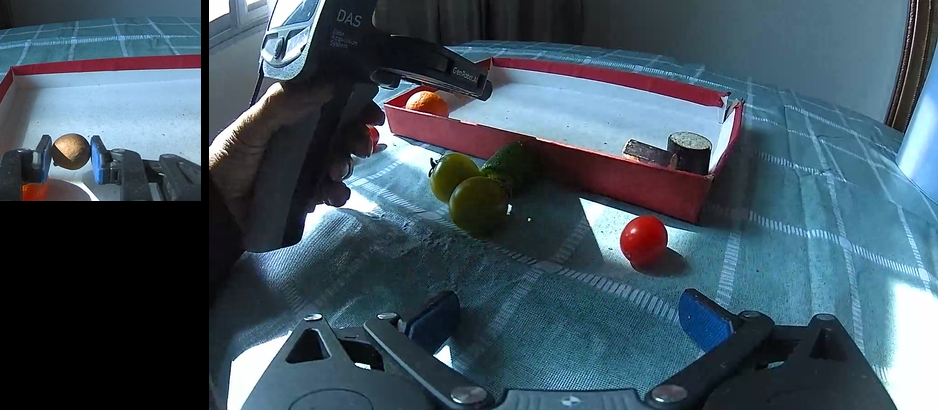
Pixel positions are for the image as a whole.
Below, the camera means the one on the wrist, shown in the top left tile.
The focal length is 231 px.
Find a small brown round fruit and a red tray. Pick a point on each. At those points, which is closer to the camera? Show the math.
Small brown round fruit: at (70, 151), depth ≈ 13.2 cm
Red tray: at (110, 64), depth ≈ 28.0 cm
Depths: 13.2 < 28.0
Answer: small brown round fruit
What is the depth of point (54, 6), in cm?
115.0
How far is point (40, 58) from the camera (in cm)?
38.2
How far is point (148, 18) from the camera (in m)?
0.532
